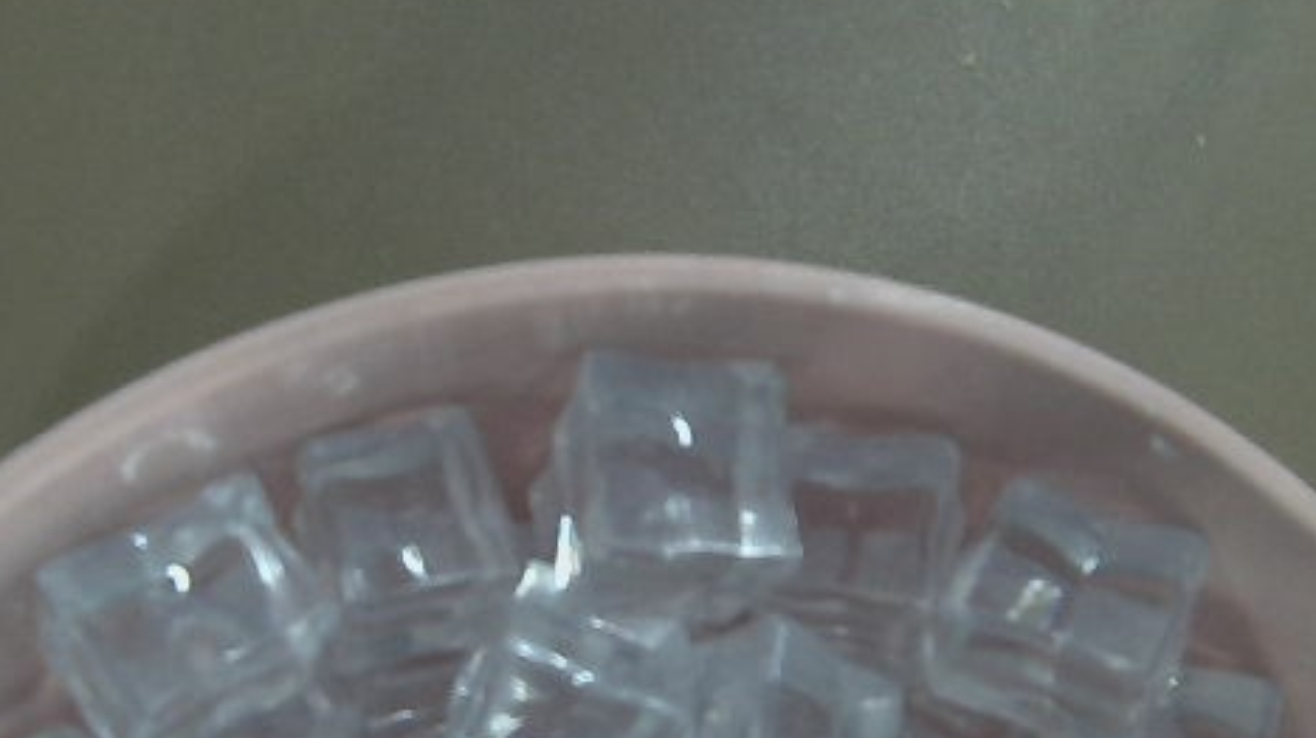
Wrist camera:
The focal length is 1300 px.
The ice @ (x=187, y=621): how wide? roughly 0.027 m
